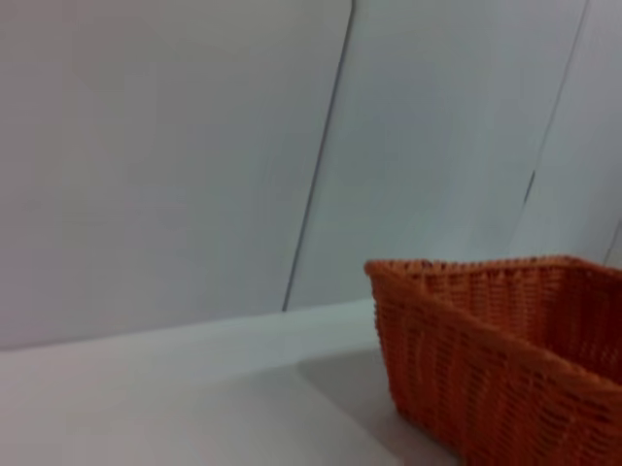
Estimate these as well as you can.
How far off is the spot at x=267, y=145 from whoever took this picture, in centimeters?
Along the camera's viewing axis, the spot at x=267, y=145 is 51.8 cm out.

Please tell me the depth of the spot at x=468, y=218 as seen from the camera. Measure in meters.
From the viewpoint of this photo, the spot at x=468, y=218 is 0.764 m away.

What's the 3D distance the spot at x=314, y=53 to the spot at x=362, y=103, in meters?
The estimated distance from the spot at x=362, y=103 to the spot at x=314, y=53 is 0.076 m.

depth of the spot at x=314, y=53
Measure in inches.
The spot at x=314, y=53 lies at roughly 20.3 in from the camera.

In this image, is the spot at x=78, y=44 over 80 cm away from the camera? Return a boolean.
false

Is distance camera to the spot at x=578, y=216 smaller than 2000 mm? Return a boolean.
true

